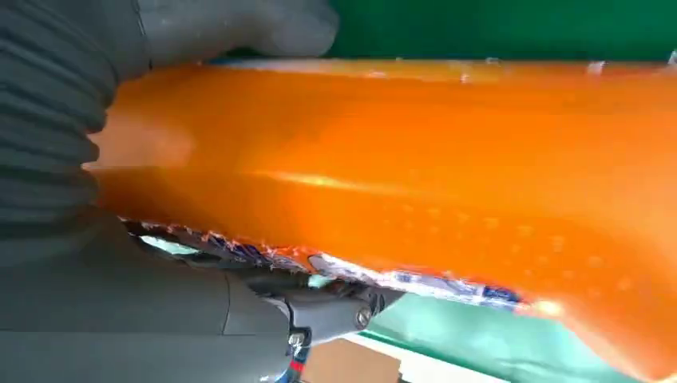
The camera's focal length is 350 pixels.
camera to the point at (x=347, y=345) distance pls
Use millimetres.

812 millimetres

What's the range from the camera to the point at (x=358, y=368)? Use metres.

0.791 metres

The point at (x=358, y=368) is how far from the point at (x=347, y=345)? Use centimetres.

5.5 centimetres

